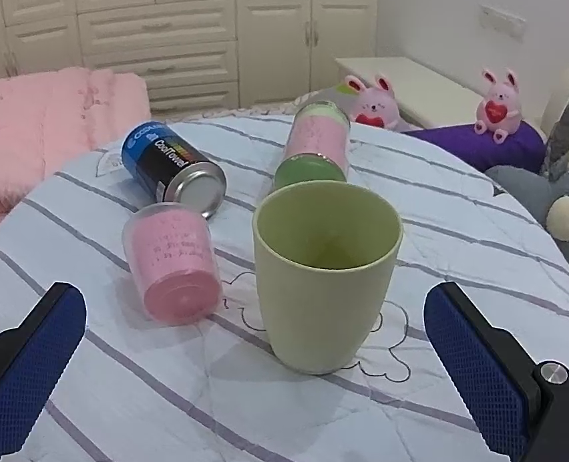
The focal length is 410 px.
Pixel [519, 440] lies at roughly 0.064 meters from the camera.
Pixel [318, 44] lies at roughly 2.055 meters from the camera.
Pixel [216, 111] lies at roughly 2.107 meters from the camera.
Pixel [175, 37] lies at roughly 1.820 meters from the camera.
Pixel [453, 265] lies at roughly 0.332 meters from the camera.
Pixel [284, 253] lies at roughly 0.247 meters from the camera.
